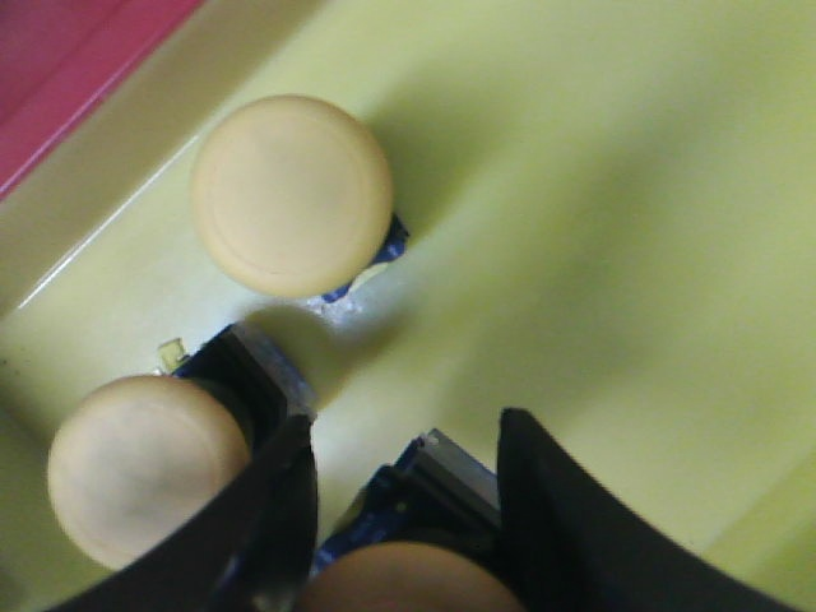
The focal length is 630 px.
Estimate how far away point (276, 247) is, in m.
0.122
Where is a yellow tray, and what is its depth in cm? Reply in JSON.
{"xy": [602, 160], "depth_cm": 18.9}
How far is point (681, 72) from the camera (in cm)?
18.7
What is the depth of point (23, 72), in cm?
19.3
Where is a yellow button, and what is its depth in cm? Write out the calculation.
Position in the image: (290, 188)
Endpoints: (191, 196), (392, 196)
Apparent size = 392 - 191 = 201 px
Actual size: about 3.9 cm
Distance from the camera = focal length * actual size / apparent size = 630 * 3.9 / 201 = 12.2 cm
